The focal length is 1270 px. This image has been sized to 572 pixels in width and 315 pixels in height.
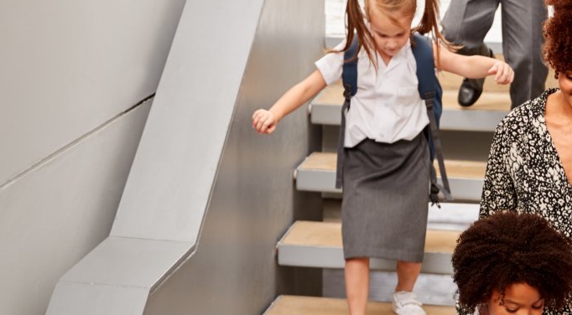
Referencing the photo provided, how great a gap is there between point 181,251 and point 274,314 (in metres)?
1.02

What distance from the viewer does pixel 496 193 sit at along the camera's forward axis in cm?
345

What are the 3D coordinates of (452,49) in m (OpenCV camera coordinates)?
(0.59, -0.39, 4.47)

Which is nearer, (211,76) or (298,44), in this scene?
(211,76)

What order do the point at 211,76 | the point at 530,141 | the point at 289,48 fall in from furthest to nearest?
the point at 289,48
the point at 211,76
the point at 530,141

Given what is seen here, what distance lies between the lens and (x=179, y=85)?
4045mm

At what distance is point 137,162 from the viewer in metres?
3.91

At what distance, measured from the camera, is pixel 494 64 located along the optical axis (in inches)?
155

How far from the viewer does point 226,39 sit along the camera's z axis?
13.5 feet

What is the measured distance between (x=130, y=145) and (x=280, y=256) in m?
0.85

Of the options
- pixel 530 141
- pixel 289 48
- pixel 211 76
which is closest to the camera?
pixel 530 141

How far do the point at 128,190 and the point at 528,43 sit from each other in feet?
5.59

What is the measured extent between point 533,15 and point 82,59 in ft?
5.95

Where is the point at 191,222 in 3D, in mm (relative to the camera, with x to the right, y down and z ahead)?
(-275, 190, 3760)

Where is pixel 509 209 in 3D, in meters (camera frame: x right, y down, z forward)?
(0.61, 0.14, 3.44)

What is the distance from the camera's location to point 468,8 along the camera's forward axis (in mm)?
4794

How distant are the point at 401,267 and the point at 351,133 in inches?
20.7

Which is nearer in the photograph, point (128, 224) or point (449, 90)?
point (128, 224)

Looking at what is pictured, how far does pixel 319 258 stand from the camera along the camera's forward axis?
4.70 meters

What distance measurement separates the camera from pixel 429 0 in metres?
4.00

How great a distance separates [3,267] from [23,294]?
0.18 metres

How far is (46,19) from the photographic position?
11.5ft
